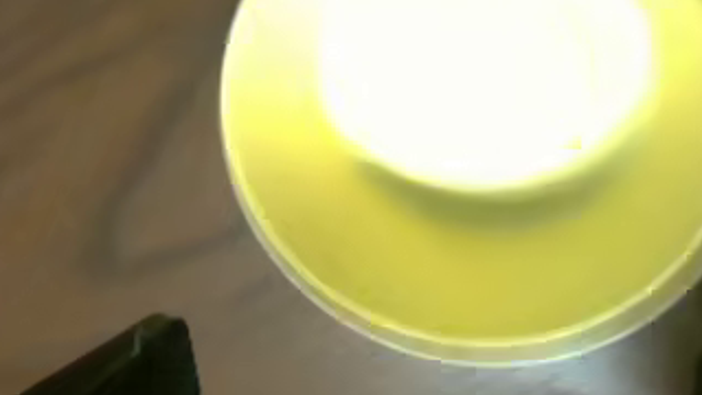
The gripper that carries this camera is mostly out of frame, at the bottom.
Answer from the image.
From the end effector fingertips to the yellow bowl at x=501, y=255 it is 10.5 centimetres.
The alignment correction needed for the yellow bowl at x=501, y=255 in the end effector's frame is 1.8 centimetres right and 4.5 centimetres down.
